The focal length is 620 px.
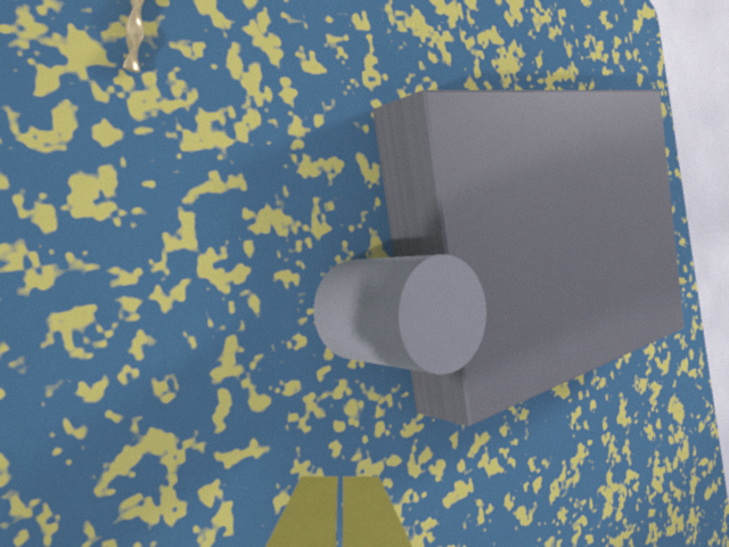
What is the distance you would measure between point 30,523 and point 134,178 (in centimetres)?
8.2

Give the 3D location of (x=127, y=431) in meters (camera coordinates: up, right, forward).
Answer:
(-0.038, -0.057, 0.148)

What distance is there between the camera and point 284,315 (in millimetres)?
174

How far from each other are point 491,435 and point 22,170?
171 millimetres

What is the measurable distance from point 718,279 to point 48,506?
1.070ft

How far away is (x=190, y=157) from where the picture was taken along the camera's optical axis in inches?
6.25

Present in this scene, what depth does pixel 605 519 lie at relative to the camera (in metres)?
0.264

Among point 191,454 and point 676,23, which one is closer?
point 191,454

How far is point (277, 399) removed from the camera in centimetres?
17.2

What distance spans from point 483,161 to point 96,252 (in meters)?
0.112

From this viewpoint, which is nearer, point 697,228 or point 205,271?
point 205,271

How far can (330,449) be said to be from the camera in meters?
0.183

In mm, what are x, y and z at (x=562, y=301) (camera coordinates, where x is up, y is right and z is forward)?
(-9, 67, 209)

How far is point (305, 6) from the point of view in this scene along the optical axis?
0.590 ft

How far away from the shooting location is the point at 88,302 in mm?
144

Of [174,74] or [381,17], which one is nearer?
[174,74]

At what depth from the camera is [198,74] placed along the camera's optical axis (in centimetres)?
16.0
